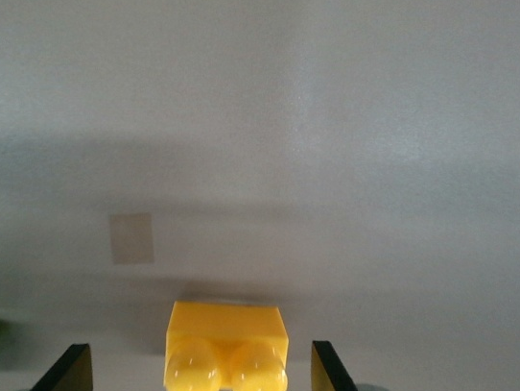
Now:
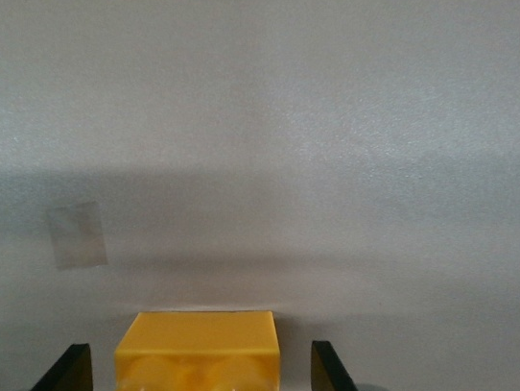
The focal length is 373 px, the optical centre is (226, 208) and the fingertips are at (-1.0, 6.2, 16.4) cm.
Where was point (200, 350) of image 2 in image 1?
[228, 334]
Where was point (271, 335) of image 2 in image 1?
[280, 326]
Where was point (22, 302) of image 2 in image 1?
[81, 286]
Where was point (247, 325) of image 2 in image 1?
[261, 316]
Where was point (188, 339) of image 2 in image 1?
[218, 326]
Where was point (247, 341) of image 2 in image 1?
[262, 329]
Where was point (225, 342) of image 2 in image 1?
[246, 329]
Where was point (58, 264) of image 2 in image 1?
[114, 259]
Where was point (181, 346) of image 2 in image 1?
[214, 331]
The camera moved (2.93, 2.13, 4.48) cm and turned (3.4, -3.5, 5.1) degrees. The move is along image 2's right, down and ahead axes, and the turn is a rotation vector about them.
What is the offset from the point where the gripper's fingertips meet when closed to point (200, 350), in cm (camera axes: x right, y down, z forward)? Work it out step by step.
In image 1: (228, 334)
Lens distortion: small
Corrected for the turn = (228, 334) rotated by (-3.4, 3.5, -5.1) degrees = (264, 358)
Parallax in x = 264 - 200 = 64 px
Pixels from centre = 264 - 226 = 38 px
Depth = (focal length * move right - pixels from centre * move ahead) / parallax = (373 * 2.93 - 38 * 4.48) / 64 = (1092.89 - 170.24) / 64 = 922.65 / 64 = 14.4 cm
Right of the camera = (x - centre x) * depth / focal length = (200 - 226) * 14.4 / 373 = -1.0 cm
Down from the camera = (y - centre y) * depth / focal length = (350 - 208) * 14.4 / 373 = 5.5 cm
From the fingertips = (right, down, depth) - fingertips = (-1.0, 5.5, 14.4) - (-1.0, 6.2, 16.4) = (0.0, -0.7, -2.0) cm
Between the fingers? yes
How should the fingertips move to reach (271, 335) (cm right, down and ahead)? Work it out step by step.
In image 1: (280, 326)
Lens distortion: small
Corrected for the turn = (280, 326) rotated by (-3.4, 3.5, -5.1) degrees = (317, 346)
Parallax in x = 317 - 271 = 46 px
Pixels from centre = 317 - 226 = 91 px
Depth = (focal length * move right - pixels from centre * move ahead) / parallax = (373 * 2.93 - 91 * 4.48) / 46 = (1092.89 - 407.68) / 46 = 685.21 / 46 = 14.9 cm
Right of the camera = (x - centre x) * depth / focal length = (271 - 226) * 14.9 / 373 = 1.8 cm
Down from the camera = (y - centre y) * depth / focal length = (335 - 208) * 14.9 / 373 = 5.1 cm
From the fingertips = (right, down, depth) - fingertips = (1.8, 5.1, 14.9) - (-1.0, 6.2, 16.4) = (2.8, -1.1, -1.5) cm
Between the fingers? maybe
